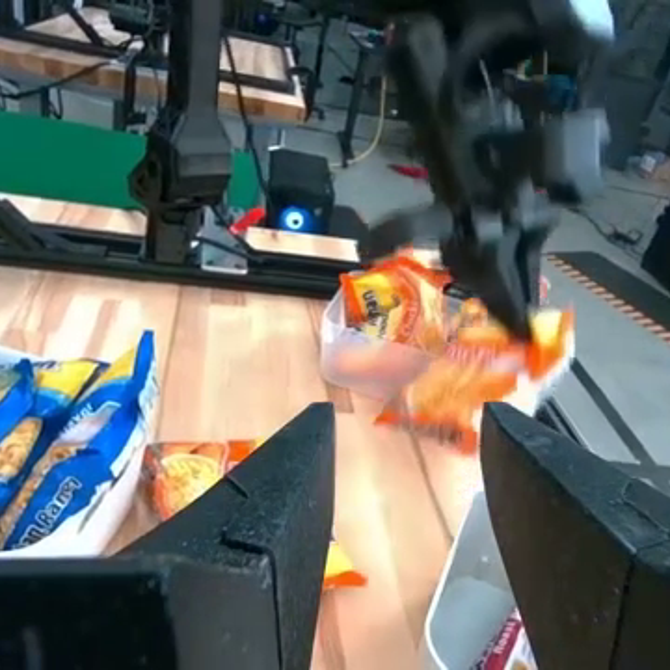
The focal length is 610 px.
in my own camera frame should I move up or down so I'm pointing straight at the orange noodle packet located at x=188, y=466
Down.
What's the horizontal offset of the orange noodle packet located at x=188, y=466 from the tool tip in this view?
125 millimetres left.
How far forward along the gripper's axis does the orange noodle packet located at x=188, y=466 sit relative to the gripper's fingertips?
Around 244 millimetres.
